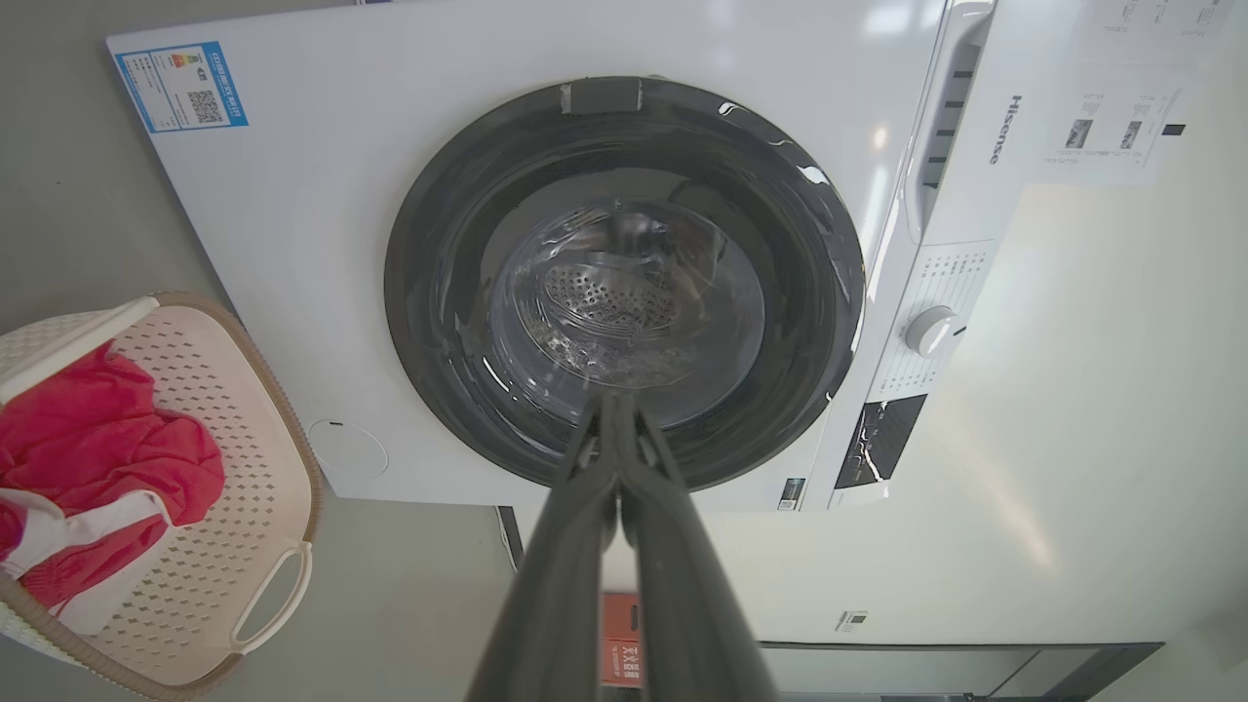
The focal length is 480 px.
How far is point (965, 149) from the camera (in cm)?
46.3
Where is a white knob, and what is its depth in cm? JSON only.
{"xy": [931, 331], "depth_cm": 55.8}
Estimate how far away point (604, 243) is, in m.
0.546
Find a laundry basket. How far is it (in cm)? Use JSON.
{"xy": [243, 440], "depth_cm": 49.6}
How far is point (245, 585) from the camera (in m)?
0.470
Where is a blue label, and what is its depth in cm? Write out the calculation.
Location: (181, 86)
Endpoints: (174, 46), (185, 130)
Size in the image = sqrt((185 - 174)^2 + (130 - 46)^2) = 85 px
True size: about 7.4 cm
Distance = focal length * true size / size in the image = 480 * 7.4 / 85 = 41.8 cm
